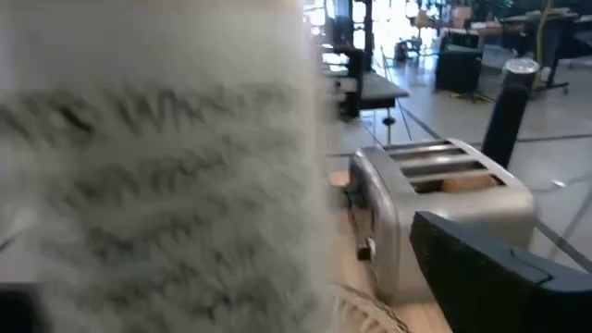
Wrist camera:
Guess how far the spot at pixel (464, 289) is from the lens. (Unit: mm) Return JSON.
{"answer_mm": 80}
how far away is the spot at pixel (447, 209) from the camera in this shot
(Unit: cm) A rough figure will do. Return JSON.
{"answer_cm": 44}
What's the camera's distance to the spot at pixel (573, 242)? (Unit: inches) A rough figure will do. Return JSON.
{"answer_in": 72}
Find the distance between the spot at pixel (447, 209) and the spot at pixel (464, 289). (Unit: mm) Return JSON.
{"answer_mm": 399}
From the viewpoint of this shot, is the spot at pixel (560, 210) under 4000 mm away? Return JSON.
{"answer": true}
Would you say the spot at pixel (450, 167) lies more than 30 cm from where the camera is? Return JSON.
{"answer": true}
